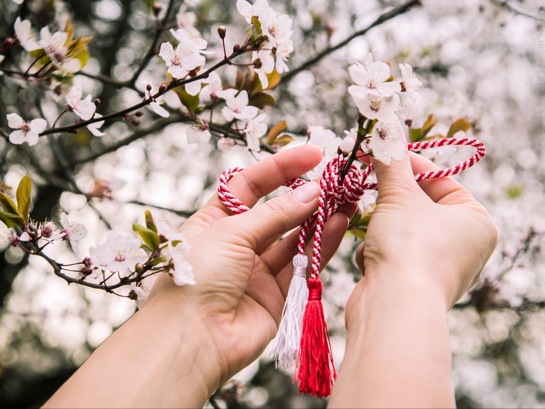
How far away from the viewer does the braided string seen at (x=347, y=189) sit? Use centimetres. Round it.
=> 34 cm
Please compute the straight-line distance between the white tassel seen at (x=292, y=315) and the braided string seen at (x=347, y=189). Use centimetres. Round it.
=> 8 cm
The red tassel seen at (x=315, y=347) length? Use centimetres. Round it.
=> 6 cm
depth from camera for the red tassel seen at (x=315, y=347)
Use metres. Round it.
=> 0.31 m
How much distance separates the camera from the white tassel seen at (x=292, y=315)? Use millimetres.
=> 323 mm
